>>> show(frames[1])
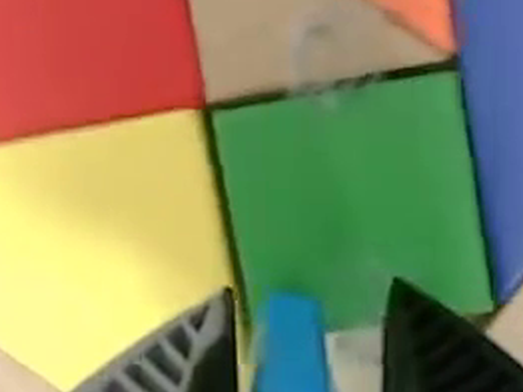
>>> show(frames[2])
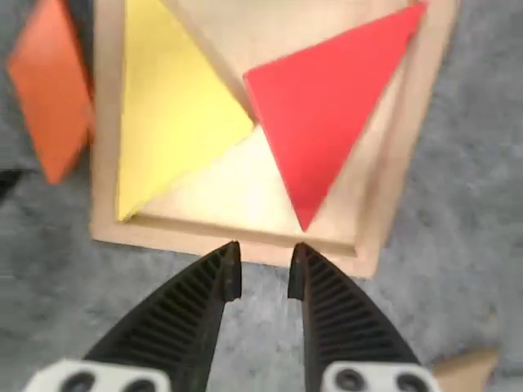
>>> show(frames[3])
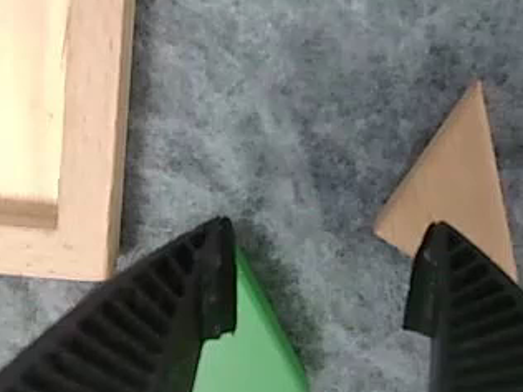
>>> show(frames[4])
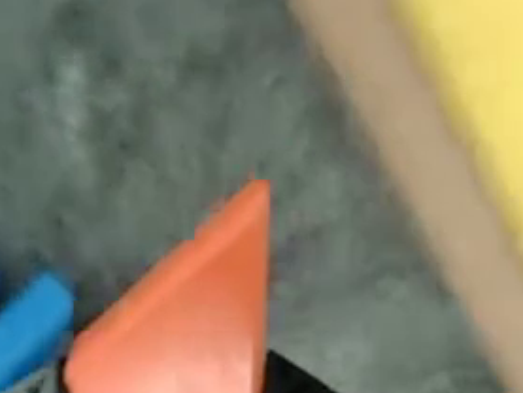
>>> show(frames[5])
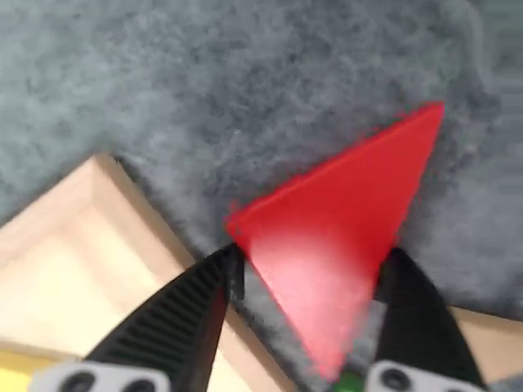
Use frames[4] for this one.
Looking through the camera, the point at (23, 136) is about 118 mm away.
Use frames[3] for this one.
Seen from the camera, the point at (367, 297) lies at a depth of 153 mm.
